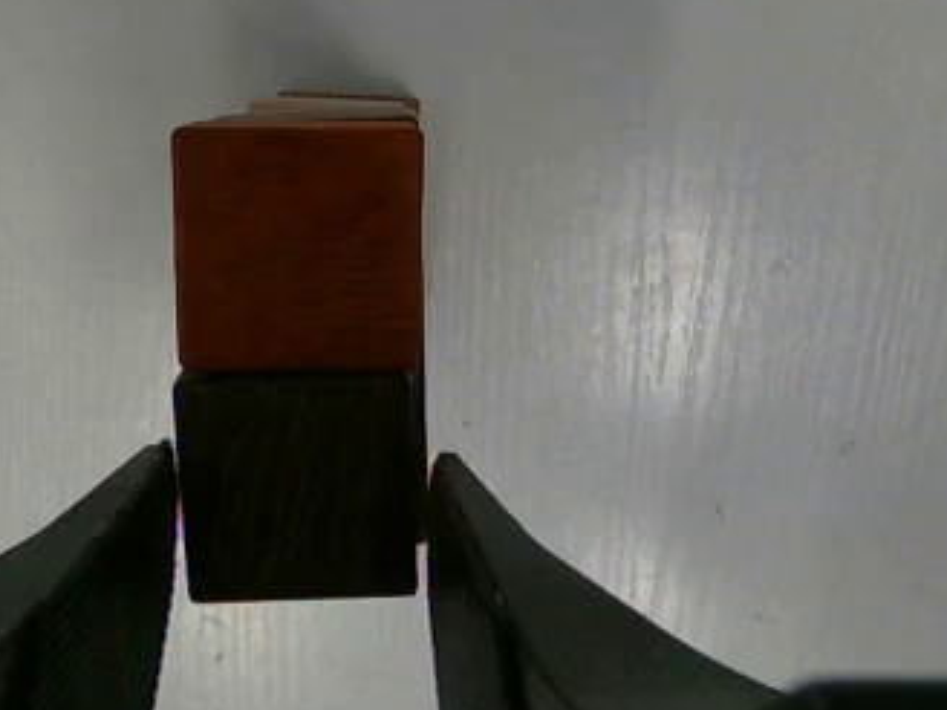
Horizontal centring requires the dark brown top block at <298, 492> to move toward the right.
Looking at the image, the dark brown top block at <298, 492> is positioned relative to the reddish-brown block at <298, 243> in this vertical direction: down.
